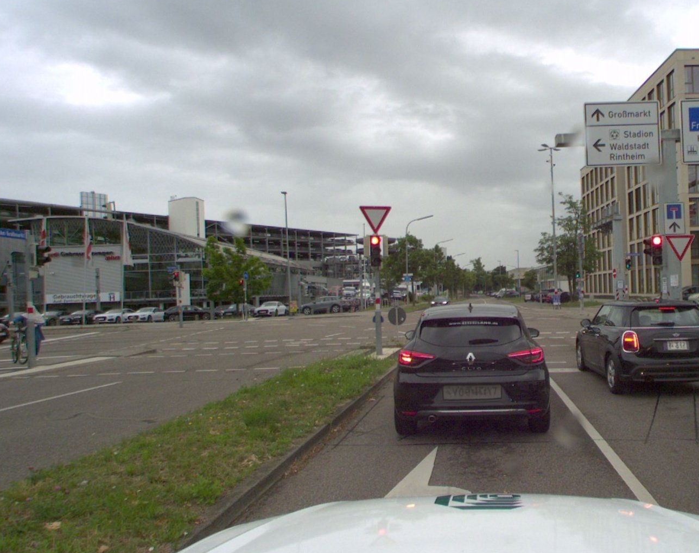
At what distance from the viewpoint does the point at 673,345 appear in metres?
6.73

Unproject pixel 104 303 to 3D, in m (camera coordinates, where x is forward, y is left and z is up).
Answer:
(67.08, 26.18, -3.13)

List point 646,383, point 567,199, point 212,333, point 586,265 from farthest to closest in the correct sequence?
1. point 567,199
2. point 586,265
3. point 212,333
4. point 646,383

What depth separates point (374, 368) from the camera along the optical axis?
32.5 ft

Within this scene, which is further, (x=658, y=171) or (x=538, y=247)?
(x=538, y=247)

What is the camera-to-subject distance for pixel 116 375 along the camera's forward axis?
42.7ft

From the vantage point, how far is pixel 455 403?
208 inches

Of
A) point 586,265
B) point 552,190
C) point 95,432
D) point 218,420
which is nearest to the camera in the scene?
point 218,420

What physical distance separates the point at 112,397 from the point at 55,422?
1980mm

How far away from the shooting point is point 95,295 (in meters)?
67.2

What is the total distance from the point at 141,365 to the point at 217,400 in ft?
24.6

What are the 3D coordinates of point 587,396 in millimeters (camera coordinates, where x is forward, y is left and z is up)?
(7005, -3441, -1721)

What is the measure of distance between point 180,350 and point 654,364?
1616 centimetres

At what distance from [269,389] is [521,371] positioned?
14.4 ft

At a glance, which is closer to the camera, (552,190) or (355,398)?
(355,398)

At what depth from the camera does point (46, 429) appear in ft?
24.5

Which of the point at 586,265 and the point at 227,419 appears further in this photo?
the point at 586,265

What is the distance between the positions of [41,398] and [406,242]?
4494cm

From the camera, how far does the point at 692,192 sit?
49197mm

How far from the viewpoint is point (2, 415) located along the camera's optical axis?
8772 mm

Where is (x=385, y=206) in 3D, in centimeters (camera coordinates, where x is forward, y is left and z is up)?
(1405, -108, 180)

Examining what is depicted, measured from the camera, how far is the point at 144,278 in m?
79.0

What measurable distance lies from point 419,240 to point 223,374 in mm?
45771
